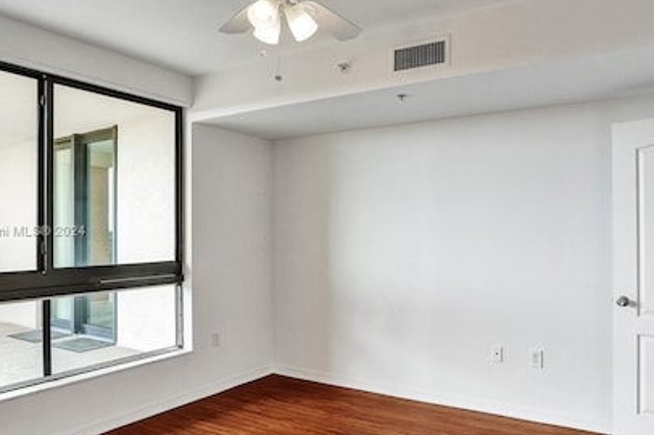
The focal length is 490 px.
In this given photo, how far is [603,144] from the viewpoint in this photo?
3.17m

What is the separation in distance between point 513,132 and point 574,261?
1.06 meters

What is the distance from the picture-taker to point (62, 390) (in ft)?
11.3

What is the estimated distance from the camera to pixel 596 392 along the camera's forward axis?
3.12m

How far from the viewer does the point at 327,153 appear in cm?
458

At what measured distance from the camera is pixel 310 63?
351 centimetres

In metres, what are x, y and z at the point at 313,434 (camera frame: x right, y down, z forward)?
(-0.08, 1.50, 3.36)

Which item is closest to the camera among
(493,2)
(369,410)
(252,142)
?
(493,2)

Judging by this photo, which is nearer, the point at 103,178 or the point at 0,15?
the point at 0,15

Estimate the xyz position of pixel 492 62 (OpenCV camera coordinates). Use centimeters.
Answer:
(96, -90, 272)

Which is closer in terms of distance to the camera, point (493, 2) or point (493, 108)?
point (493, 2)

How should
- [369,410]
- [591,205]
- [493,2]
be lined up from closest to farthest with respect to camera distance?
1. [493,2]
2. [591,205]
3. [369,410]

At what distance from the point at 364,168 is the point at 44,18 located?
2.43m

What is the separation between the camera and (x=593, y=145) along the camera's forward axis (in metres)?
3.21

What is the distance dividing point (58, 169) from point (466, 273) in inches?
118

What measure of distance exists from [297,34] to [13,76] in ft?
6.93

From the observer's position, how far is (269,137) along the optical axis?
15.9 ft

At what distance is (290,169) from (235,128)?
0.68 m

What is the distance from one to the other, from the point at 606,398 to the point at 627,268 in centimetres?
95

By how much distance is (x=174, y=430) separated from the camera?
3570 mm

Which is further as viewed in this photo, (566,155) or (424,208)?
(424,208)

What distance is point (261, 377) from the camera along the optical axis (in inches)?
187

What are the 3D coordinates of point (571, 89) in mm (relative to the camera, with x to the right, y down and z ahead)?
(1575, -827, 2967)
